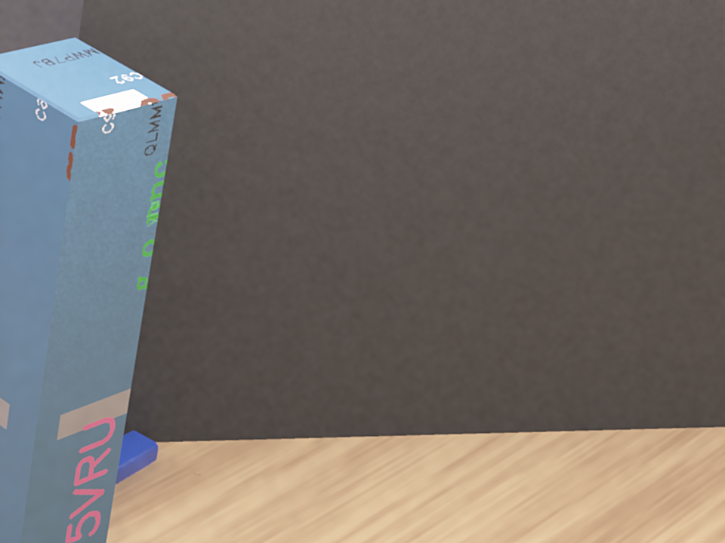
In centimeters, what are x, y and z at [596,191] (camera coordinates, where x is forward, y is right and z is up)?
(80.8, 8.6, 3.0)

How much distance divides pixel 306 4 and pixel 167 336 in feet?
0.436

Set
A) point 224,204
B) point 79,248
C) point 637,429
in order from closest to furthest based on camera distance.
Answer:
point 79,248 < point 224,204 < point 637,429

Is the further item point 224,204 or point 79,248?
point 224,204

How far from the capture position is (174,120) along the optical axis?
73.7cm

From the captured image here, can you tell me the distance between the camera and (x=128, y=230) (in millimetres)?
654

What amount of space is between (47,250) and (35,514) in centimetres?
9.3

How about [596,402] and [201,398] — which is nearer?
[201,398]

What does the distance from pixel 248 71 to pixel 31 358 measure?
0.450 ft

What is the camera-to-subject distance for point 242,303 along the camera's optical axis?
2.570 feet

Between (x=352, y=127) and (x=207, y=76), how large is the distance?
0.190 feet

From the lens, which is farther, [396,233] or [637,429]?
[637,429]

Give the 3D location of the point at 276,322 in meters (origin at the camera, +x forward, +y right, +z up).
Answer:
(0.792, -0.031, -0.018)

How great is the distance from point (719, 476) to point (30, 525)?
297mm

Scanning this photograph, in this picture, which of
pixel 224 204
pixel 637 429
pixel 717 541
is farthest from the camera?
pixel 637 429

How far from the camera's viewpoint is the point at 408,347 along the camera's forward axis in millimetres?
817

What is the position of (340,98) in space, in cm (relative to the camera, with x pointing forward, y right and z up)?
(75.3, -0.8, 6.0)

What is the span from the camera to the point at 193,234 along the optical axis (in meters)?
0.762

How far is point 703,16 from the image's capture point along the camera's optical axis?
78.4 centimetres

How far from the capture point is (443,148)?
777 millimetres

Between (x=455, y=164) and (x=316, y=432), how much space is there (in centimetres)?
11.8

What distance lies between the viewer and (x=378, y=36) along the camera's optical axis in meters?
0.746

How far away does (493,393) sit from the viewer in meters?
0.841
